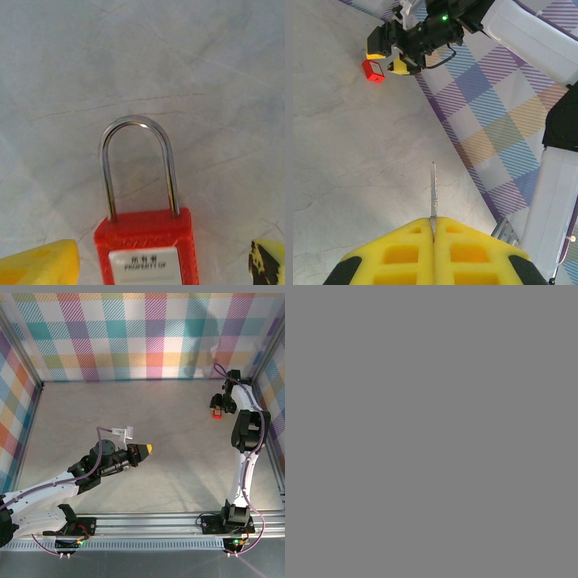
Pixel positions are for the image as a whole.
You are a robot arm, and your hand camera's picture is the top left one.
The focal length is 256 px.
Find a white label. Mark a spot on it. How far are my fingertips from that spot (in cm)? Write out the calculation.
Where the fingertips would meet: at (163, 252), depth ≈ 9.3 cm
White label: at (148, 277), depth ≈ 9.9 cm
Ahead = object depth − fingertip depth = 9.9 − 9.3 = 0.6 cm
Right of the fingertips ≈ -0.6 cm
Down from the fingertips ≈ 1.2 cm
Straight-line distance = √(ahead² + right² + down²) = √(0.6² + (-0.6)² + 1.2²) = 1.5 cm
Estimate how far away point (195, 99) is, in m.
0.105
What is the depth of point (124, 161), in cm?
11.3
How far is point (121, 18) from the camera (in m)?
0.103
